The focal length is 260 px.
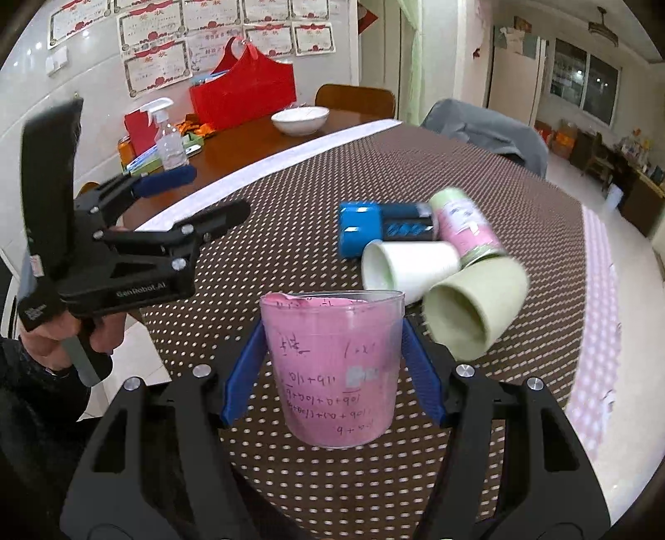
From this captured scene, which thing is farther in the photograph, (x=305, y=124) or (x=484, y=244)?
(x=305, y=124)

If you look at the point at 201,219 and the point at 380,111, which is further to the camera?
the point at 380,111

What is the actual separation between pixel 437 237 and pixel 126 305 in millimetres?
304

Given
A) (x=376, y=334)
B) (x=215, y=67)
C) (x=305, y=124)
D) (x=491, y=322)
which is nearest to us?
(x=376, y=334)

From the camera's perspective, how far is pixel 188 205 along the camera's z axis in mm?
417

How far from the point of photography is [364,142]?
1.923ft

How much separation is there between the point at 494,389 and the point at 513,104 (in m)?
3.866

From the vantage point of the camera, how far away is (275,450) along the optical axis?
0.160m

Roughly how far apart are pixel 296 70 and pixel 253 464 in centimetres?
144.2

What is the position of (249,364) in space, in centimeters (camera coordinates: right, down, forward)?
(-3.1, 4.0, 8.5)

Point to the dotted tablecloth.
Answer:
(405, 477)

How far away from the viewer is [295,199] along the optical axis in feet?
1.337

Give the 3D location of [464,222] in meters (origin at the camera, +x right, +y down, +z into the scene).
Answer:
(0.147, -0.039, 0.261)

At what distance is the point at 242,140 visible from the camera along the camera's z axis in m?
0.667

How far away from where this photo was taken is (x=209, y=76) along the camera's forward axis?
762mm

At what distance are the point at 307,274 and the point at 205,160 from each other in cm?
49.7

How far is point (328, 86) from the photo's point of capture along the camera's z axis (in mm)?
1006

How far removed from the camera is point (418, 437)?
0.541 ft
